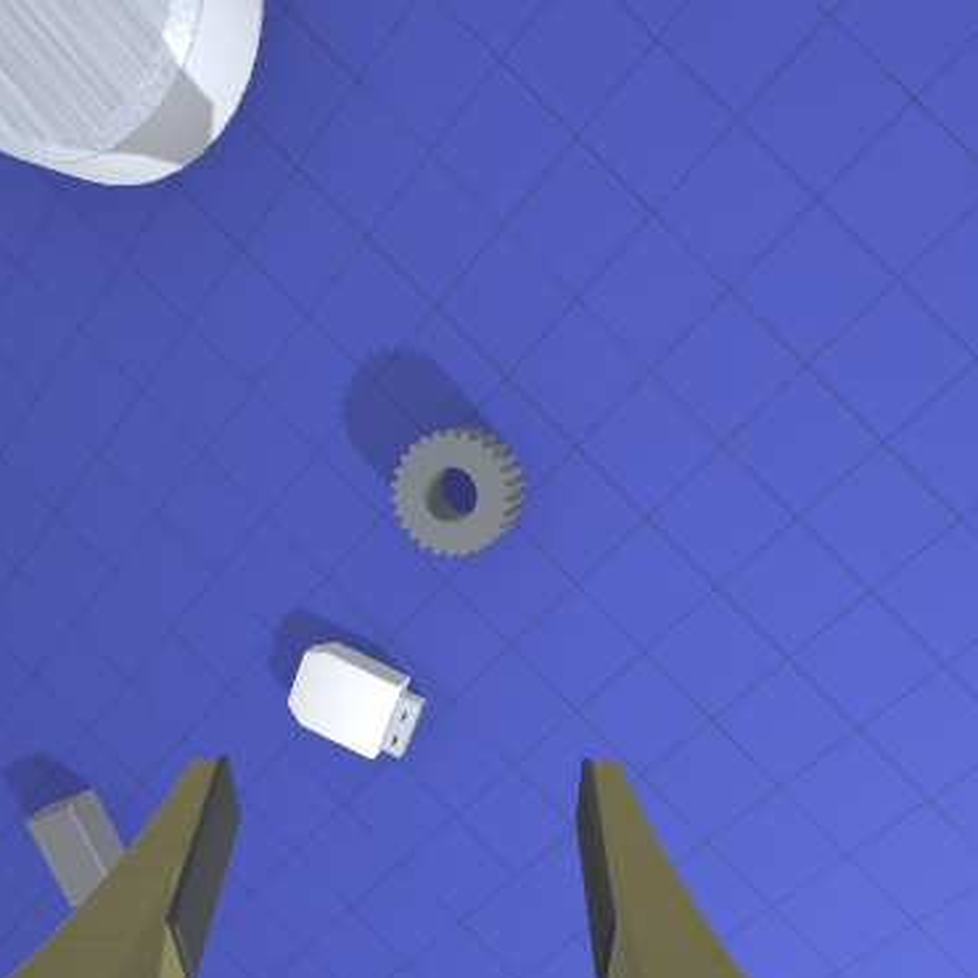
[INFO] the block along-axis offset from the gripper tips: 8.9 cm
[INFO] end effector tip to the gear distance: 10.2 cm
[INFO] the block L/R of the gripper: Left
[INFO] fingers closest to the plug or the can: The plug
